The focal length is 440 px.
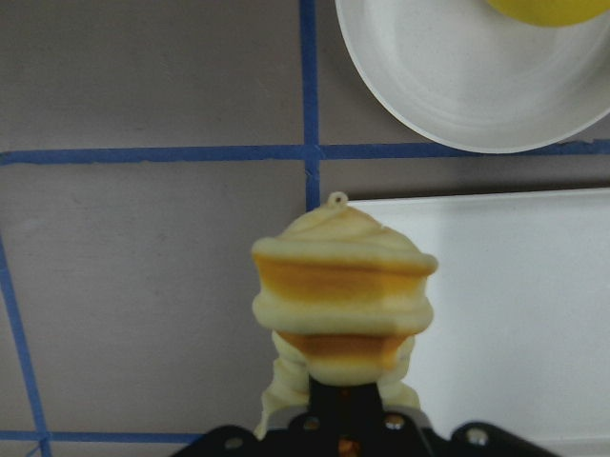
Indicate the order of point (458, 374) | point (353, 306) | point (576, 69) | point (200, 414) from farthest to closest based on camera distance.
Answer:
point (200, 414)
point (458, 374)
point (576, 69)
point (353, 306)

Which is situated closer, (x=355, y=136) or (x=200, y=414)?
(x=355, y=136)

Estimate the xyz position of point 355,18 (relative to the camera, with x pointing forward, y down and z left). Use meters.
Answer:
(0.258, -0.123, -0.028)

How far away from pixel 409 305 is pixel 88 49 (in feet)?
0.889

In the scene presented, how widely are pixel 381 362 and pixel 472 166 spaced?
0.685 ft

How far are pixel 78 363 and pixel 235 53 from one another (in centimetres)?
27.2

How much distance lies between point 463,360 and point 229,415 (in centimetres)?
19.5

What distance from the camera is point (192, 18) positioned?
0.919 feet

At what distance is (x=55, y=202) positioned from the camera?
319 millimetres

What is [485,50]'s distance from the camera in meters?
0.276

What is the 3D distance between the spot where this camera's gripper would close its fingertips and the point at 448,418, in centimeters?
24.3

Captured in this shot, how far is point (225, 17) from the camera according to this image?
279mm

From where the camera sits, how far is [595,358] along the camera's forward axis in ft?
1.104

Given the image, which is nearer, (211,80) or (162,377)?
(211,80)

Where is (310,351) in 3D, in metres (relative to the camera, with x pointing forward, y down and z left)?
(0.131, 0.036, -0.001)

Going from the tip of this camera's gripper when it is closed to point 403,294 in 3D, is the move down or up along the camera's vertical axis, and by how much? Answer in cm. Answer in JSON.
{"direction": "up", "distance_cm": 3.8}

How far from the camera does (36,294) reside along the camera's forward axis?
34.2cm

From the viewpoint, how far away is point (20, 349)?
0.358 meters

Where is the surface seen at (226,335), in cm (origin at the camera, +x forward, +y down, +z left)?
(34.6, 8.4, 6.3)

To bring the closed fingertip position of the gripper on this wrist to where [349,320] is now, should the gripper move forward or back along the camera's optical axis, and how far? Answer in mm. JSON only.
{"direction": "back", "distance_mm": 33}

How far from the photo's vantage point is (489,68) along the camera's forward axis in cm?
27.9

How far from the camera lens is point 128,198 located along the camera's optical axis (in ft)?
1.038

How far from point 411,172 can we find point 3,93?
282mm

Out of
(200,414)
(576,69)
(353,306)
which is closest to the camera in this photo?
(353,306)

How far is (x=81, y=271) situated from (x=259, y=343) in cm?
14.6

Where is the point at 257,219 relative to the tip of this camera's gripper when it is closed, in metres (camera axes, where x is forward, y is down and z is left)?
(0.157, -0.064, 0.047)
